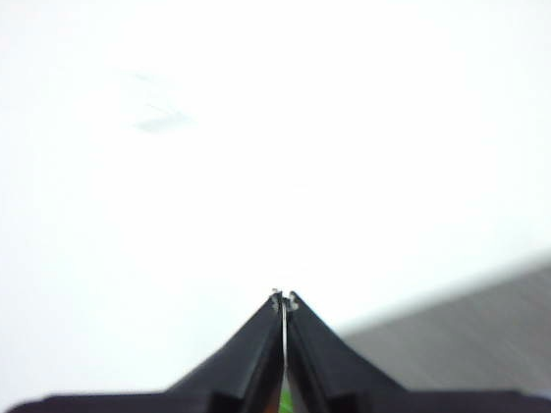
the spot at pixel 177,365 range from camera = 83 cm
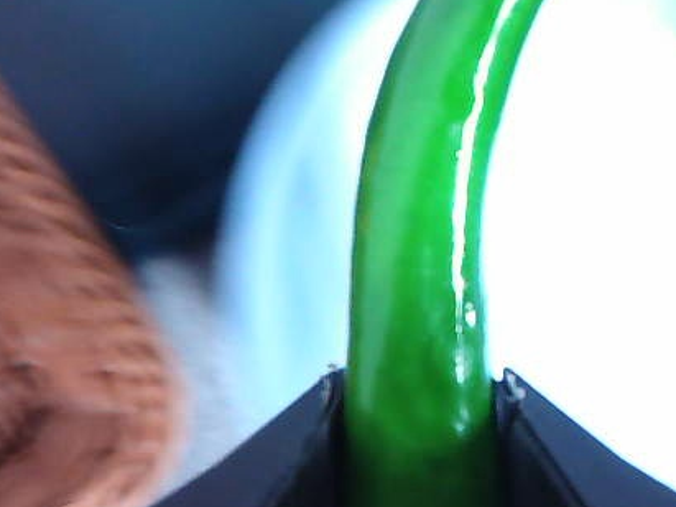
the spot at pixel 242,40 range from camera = 31 cm
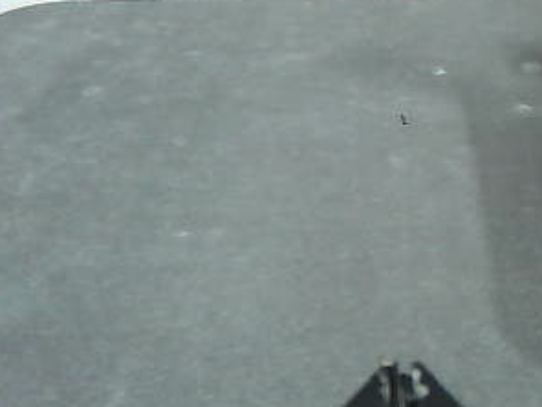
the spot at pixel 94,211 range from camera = 44 cm
